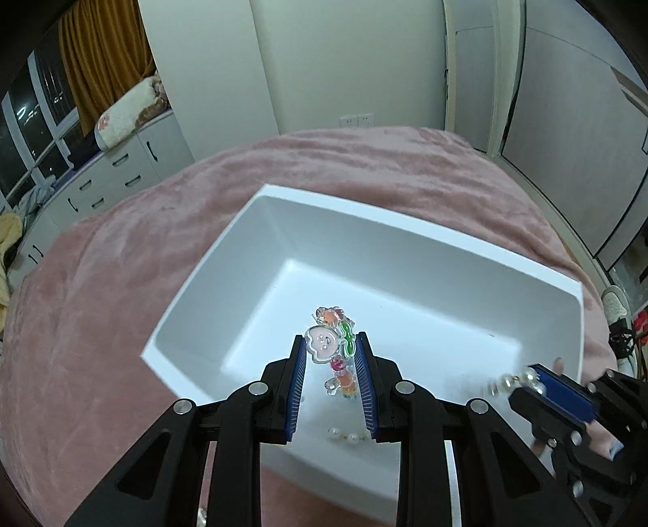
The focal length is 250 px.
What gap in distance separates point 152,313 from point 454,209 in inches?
15.97

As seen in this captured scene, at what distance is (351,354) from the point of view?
0.389ft

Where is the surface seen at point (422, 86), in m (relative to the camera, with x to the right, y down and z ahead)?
(0.469, -0.942, 0.874)

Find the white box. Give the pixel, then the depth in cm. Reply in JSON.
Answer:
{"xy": [259, 227], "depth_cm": 22.7}

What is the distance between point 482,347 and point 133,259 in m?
0.497

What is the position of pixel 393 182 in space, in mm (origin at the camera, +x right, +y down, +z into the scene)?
(90, -131, 310)

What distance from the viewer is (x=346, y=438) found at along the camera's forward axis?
18.2 cm

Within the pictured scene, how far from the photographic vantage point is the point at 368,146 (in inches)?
15.00

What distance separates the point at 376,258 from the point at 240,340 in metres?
0.161

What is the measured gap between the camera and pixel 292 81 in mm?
783

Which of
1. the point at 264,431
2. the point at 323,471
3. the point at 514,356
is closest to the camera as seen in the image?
the point at 264,431

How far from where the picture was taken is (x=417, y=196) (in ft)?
0.940

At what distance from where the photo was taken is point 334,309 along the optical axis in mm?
131

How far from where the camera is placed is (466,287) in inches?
6.99

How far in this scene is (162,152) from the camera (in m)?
1.024

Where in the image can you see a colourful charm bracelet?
(333, 350)

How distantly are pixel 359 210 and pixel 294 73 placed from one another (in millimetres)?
988

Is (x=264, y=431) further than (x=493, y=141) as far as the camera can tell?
No

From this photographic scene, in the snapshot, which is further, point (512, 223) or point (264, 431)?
point (512, 223)
